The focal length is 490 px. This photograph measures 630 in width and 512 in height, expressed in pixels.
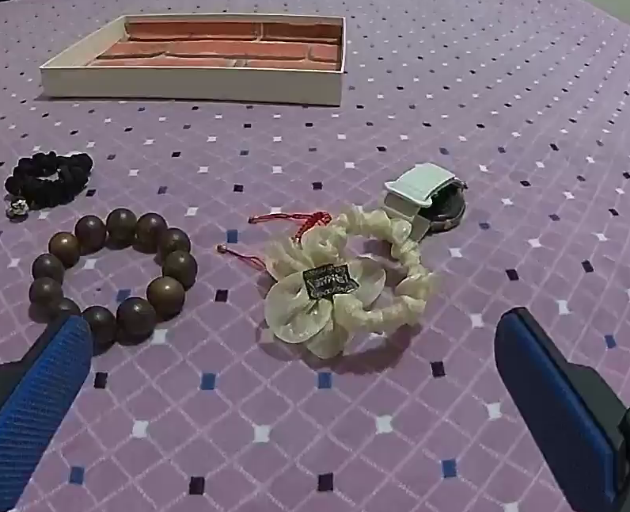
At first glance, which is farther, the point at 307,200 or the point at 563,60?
the point at 563,60

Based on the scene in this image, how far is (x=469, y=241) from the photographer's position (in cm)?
29.1

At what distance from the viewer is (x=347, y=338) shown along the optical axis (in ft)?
0.755

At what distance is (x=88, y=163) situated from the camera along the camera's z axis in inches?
13.02

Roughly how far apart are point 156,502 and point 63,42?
719 millimetres

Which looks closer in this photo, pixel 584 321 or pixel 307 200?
pixel 584 321

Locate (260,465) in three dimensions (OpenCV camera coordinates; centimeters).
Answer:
(-2.2, 9.0, 19.4)

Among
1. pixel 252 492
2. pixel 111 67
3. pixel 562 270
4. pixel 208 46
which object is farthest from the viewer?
pixel 208 46

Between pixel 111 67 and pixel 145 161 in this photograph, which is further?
pixel 111 67

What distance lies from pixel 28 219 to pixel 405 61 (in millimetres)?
469

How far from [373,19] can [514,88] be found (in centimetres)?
32.5

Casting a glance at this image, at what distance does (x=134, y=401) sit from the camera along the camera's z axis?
8.19 inches

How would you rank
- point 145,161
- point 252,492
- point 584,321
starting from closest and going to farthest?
point 252,492 < point 584,321 < point 145,161

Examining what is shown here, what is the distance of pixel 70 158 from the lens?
33.0 cm

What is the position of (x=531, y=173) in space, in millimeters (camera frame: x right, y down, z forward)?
(170, -59, 354)

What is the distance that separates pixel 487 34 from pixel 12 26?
35.10 inches

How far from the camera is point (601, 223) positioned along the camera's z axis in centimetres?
29.8

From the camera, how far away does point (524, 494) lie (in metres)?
0.182

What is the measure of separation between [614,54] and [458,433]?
748 millimetres

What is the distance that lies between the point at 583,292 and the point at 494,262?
0.058 meters

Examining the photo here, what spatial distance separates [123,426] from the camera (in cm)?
19.9

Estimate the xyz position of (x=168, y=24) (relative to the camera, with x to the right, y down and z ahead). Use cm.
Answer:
(-21.2, -32.8, 62.6)

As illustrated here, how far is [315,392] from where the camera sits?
0.719 ft
